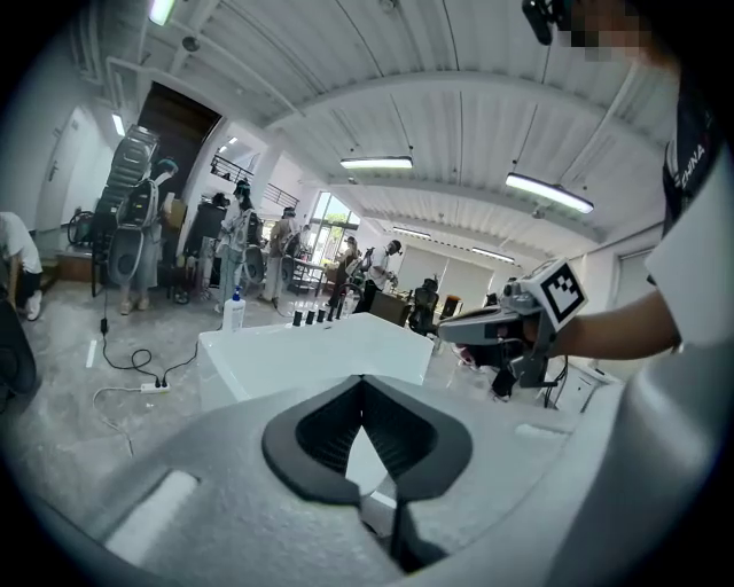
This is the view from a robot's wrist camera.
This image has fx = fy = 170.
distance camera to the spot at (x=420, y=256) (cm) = 525
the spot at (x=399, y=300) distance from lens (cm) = 245
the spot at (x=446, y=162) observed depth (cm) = 210
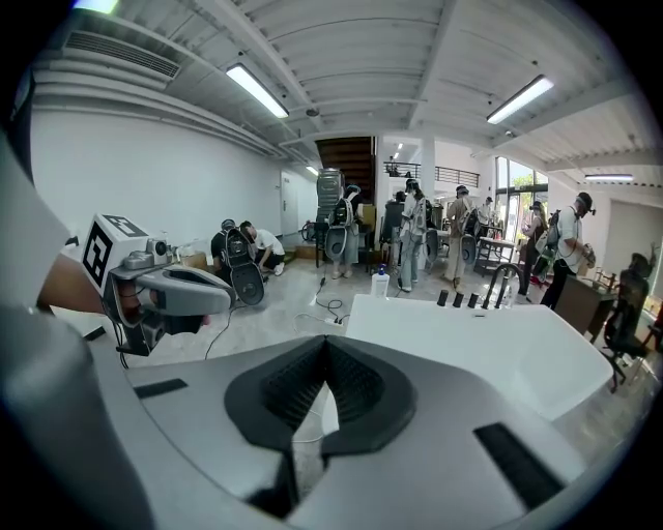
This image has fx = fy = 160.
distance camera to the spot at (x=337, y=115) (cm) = 233
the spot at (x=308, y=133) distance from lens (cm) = 285
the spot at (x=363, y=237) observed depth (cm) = 324
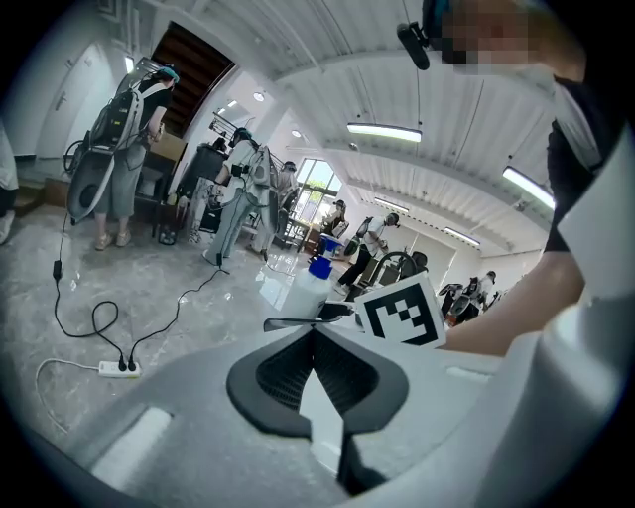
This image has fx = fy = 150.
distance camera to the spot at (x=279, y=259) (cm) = 269
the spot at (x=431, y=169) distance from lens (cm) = 214
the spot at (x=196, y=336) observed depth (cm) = 66
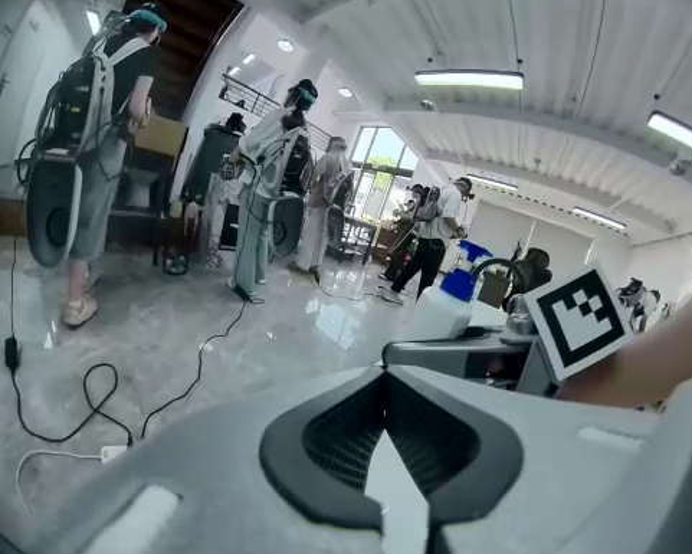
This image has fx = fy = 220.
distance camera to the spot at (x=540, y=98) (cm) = 139
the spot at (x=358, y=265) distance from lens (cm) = 375
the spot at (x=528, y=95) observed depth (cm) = 146
